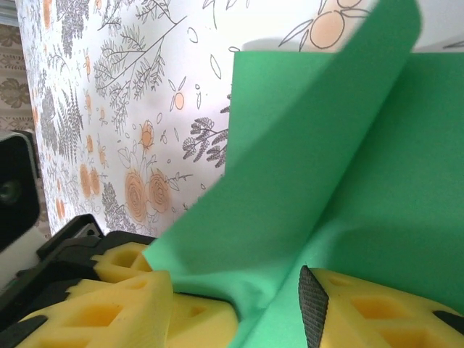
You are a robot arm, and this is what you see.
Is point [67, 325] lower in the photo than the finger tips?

yes

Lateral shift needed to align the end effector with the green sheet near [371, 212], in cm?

3.8 cm to the right

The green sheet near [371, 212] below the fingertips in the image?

no

